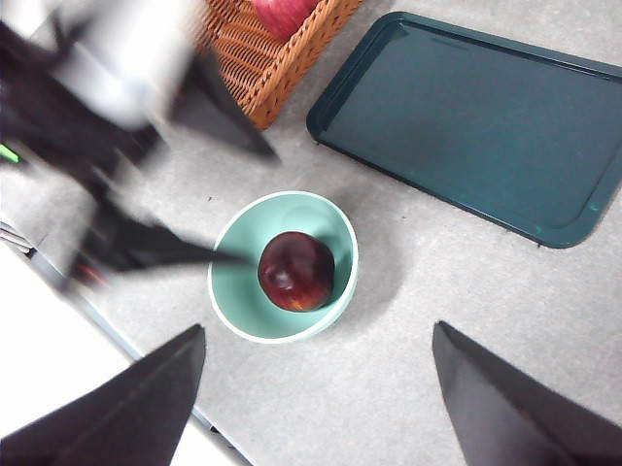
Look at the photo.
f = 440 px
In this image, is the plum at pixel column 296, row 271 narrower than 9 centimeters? Yes.
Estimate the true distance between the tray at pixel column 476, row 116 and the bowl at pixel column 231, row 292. 254 millimeters.
